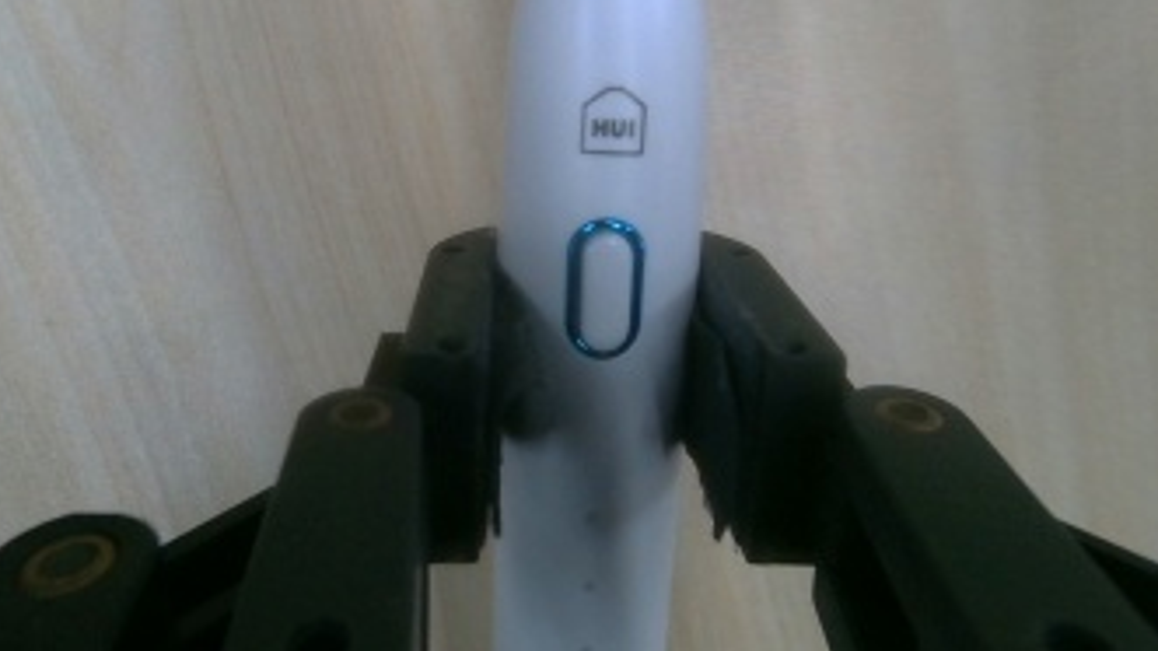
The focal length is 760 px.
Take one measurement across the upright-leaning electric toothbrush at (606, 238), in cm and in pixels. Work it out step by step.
Physical span ≈ 2.3 cm
Opposite edges: (502, 233), (697, 243)
Span in the image = √((697 − 502)² + (243 − 233)²) = 195 px
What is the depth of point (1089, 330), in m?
0.141
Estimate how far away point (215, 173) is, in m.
0.128
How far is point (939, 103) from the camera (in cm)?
13.0
